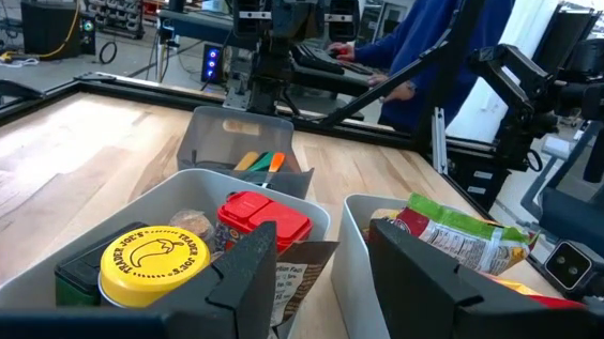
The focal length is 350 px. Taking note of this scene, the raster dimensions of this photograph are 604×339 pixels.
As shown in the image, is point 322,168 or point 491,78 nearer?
point 322,168

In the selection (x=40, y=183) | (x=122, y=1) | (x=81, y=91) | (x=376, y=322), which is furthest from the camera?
(x=122, y=1)

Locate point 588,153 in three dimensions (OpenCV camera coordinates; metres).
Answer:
(1.408, -0.079, 1.726)

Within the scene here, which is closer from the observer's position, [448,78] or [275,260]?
[275,260]

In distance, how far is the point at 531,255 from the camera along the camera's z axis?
459mm

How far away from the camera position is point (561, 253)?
0.41 meters

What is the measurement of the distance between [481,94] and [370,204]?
3707 millimetres

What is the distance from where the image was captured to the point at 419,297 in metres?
0.07

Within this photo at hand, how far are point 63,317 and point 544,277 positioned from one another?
517 millimetres

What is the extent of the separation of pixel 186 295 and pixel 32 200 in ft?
1.25

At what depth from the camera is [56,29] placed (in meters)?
3.69

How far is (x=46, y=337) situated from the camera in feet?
0.12

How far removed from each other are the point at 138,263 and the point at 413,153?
71.4 cm

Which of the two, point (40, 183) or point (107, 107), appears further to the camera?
point (107, 107)

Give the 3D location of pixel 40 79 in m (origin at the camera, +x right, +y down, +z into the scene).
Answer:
(-2.454, -0.843, 3.165)

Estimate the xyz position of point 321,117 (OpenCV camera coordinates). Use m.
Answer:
(0.044, -0.117, 0.781)

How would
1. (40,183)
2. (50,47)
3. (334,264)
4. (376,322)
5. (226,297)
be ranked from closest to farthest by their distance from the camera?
(226,297), (376,322), (334,264), (40,183), (50,47)

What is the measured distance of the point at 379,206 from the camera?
1.117ft

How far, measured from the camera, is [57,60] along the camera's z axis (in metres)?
3.83

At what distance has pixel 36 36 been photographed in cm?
356.8

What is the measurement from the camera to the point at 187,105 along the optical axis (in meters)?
0.71

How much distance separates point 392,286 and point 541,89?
0.81 metres

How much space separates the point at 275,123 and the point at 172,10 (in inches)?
34.76
